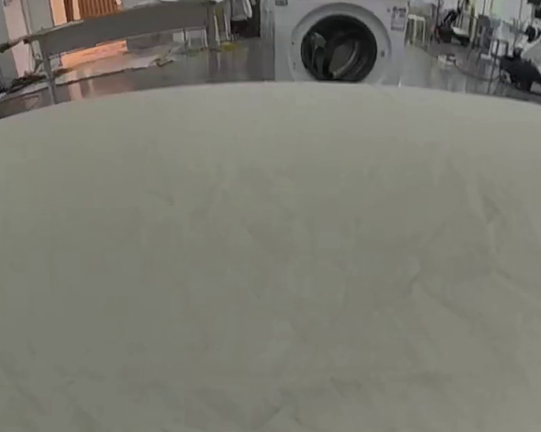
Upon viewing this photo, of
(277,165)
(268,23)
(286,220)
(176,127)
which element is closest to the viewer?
(286,220)

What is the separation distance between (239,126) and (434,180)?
23.6 centimetres

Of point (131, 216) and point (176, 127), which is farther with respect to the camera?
point (176, 127)

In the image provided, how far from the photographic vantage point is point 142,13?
1463mm

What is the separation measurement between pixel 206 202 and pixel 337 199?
10.6cm

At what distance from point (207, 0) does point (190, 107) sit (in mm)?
1137

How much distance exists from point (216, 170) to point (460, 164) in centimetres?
25.6

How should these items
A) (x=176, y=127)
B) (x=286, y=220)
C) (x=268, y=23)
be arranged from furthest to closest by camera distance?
(x=268, y=23), (x=176, y=127), (x=286, y=220)

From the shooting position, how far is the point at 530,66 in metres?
3.925

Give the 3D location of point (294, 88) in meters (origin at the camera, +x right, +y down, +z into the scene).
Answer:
(0.039, -0.216, 0.658)

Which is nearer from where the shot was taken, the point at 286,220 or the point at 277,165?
the point at 286,220

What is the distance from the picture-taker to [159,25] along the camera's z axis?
5.064 ft

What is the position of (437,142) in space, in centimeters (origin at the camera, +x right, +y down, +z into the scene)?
(19.7, -9.9, 45.7)

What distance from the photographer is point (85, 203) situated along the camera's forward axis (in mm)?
337

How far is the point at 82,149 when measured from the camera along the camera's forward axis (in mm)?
457

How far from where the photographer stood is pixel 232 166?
0.382 meters

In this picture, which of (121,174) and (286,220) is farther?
(121,174)

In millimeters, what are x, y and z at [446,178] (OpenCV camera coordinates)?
(171, -45, 370)

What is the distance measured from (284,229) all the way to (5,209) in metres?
0.283

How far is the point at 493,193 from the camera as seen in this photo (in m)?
0.351

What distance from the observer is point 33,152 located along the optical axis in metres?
0.478

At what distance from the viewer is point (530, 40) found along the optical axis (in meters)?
3.980

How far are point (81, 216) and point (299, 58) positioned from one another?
1.650m
